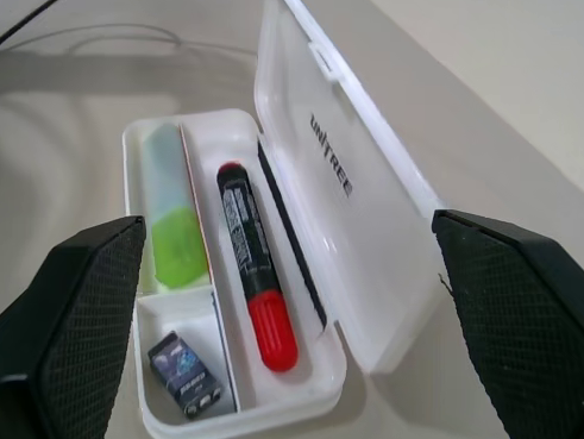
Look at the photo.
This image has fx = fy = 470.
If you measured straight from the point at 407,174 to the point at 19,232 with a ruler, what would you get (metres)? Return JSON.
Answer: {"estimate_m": 0.21}
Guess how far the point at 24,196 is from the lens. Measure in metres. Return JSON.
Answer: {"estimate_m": 0.26}
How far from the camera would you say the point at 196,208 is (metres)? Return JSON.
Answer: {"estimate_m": 0.25}
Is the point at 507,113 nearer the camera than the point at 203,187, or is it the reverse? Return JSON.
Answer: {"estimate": "point at 203,187"}
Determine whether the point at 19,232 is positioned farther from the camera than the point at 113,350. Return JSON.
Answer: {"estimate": true}
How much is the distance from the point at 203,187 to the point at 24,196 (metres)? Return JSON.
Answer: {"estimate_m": 0.11}
